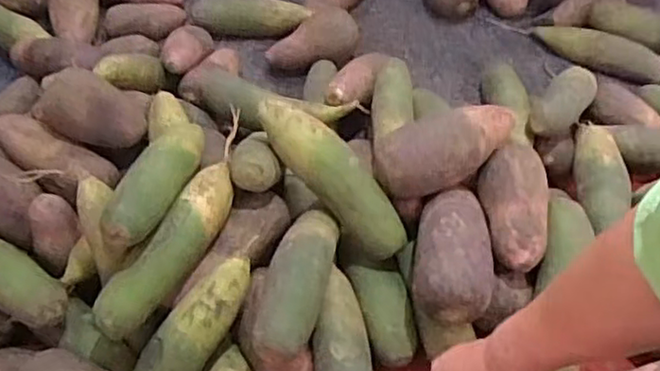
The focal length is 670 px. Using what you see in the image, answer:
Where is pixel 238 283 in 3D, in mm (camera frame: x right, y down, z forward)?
(-89, 96, 653)

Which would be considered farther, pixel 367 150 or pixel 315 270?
pixel 367 150

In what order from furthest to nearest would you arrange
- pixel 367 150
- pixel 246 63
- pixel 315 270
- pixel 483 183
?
pixel 246 63
pixel 367 150
pixel 483 183
pixel 315 270

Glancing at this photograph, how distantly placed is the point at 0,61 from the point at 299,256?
0.655m

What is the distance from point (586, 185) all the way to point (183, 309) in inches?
18.07

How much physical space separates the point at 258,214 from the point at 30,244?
25.5 centimetres

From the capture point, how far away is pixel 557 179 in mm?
849

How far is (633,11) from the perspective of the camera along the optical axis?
1.023 m

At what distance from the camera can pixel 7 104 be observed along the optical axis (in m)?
0.896

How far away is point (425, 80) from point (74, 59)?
504 millimetres

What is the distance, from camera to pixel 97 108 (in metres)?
0.760

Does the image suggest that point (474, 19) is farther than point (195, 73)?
Yes

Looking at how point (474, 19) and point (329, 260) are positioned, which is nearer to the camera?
point (329, 260)

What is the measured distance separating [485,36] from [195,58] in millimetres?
465

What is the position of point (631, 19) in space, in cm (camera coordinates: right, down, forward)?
(45.5, -25.1, 101.1)

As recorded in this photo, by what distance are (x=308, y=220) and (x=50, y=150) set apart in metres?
0.301

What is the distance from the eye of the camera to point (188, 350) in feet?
2.054

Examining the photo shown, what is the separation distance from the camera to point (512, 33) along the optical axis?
108.2 centimetres

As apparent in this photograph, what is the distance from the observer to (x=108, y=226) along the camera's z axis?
0.601 meters

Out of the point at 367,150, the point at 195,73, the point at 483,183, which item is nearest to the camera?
the point at 483,183

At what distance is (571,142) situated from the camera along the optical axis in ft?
2.837

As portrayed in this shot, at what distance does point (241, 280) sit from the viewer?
65.7 centimetres

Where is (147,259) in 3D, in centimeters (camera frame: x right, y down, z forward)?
(-17.2, 7.0, 63.0)
